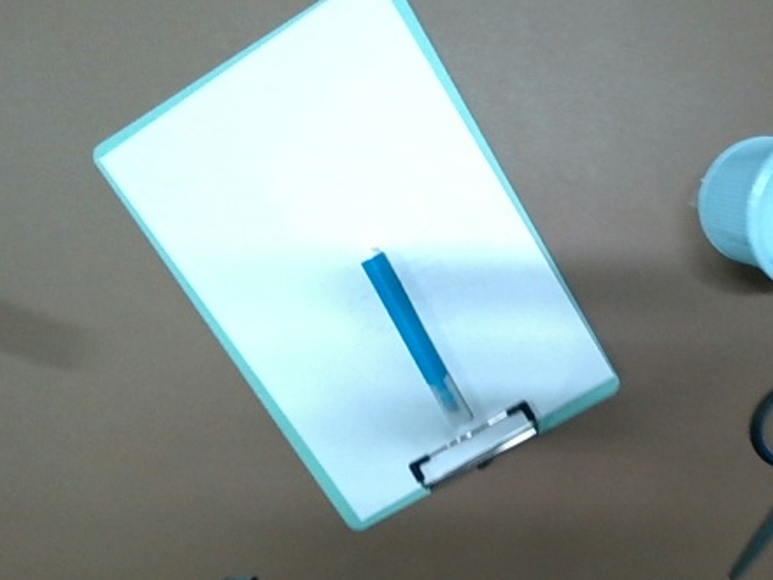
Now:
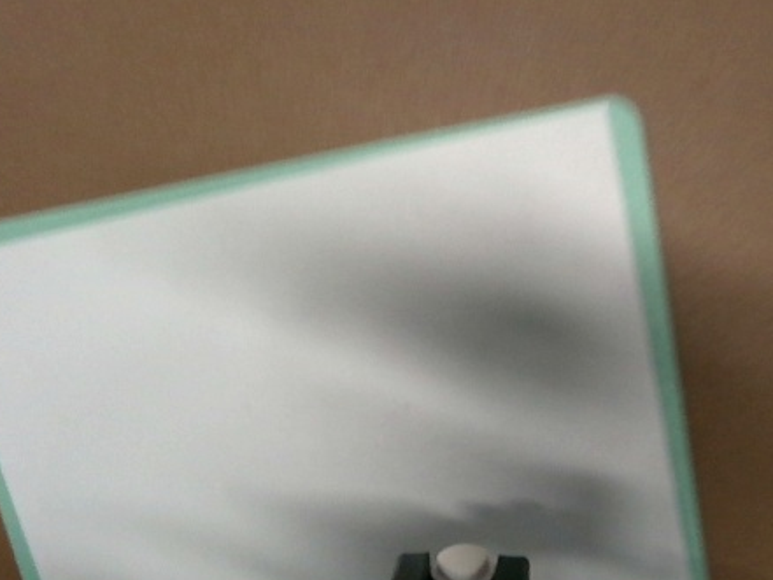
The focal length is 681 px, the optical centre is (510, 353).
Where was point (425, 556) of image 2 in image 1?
on the gripper
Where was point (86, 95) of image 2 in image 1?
[143, 53]
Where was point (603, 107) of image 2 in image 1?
out of view
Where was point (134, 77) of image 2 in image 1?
[161, 36]
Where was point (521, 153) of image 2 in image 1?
[345, 6]
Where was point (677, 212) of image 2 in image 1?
[425, 7]
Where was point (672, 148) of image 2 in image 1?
out of view
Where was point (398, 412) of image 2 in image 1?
[337, 150]
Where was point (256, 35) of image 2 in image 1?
out of view
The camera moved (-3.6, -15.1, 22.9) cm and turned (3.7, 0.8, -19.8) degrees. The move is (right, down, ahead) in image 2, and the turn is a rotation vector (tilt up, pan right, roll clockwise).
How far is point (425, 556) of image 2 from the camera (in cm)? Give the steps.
In image 1: it moves with the camera, so can't triangulate
Depth ≈ 15.8 cm
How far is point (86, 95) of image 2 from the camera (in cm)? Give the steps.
In image 1: (143, 53)
Lens distortion: small
Without the rotation = (143, 53) rotated by (-3.7, -0.8, 19.8) degrees = (256, -3)
Shift in x = 256 - 86 = 170 px
Pixels from centre = 256 - 510 = -254 px
Depth = (focal length * move right - pixels from centre * move ahead) / shift = (681 * (-3.6) - (-254) * 22.9) / 170 = (-2451.6 - (-5816.6)) / 170 = 3365 / 170 = 19.8 cm
